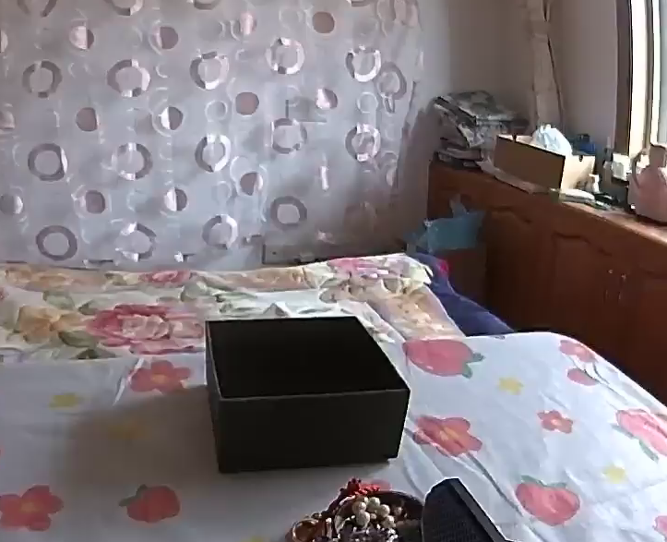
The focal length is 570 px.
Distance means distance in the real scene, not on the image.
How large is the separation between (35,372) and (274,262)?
1.929 m

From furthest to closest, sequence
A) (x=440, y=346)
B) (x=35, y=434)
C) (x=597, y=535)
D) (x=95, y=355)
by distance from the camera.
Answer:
(x=95, y=355)
(x=440, y=346)
(x=35, y=434)
(x=597, y=535)

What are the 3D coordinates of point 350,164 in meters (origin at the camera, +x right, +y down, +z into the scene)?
(0.078, -0.436, 2.330)

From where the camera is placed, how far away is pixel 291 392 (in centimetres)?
46.4

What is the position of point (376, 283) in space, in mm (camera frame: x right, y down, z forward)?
(115, 30, 1498)

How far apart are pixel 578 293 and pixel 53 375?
1637 mm

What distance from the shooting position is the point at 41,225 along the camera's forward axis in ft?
6.454

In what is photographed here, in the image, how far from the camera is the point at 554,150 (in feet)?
6.064

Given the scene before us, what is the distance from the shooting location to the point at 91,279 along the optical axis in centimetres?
139.4

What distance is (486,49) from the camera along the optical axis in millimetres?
2434

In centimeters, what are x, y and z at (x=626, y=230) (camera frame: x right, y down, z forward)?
(87.4, -13.5, 151.4)

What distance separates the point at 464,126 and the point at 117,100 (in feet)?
4.566

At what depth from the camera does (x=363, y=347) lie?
45.5 centimetres

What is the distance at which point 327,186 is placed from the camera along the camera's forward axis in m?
2.324

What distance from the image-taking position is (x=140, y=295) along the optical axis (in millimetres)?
1358

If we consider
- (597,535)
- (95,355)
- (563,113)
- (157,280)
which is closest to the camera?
(597,535)

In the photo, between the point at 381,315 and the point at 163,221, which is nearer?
the point at 381,315

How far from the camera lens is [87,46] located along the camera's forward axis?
1.844 meters

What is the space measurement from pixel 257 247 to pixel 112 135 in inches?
29.35

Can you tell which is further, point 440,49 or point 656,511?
point 440,49

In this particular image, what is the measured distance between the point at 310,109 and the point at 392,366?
1.954m

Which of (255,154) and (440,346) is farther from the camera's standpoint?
(255,154)

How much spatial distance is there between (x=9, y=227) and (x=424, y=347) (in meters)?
1.910
